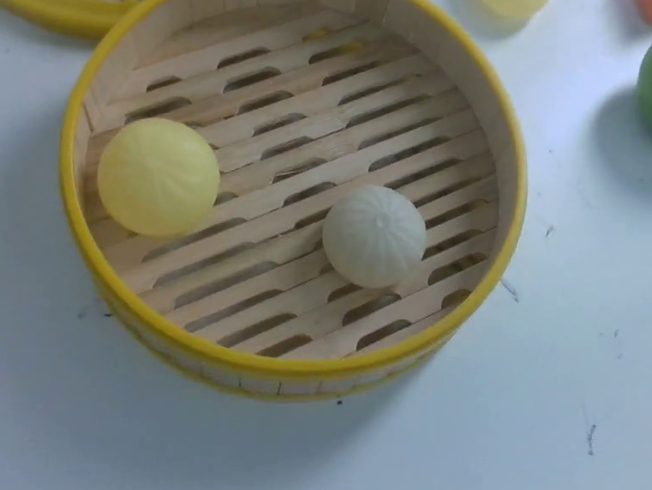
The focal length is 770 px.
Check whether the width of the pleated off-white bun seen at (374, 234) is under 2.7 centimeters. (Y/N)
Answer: N
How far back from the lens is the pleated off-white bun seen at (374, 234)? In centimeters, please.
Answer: 36.8 centimeters from the camera.
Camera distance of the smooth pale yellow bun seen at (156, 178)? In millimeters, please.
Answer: I'd say 351 millimeters.
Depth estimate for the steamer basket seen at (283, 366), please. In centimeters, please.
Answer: Estimated at 33.0 centimeters.
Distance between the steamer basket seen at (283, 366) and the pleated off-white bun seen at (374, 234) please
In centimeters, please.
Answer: I get 7.8 centimeters.
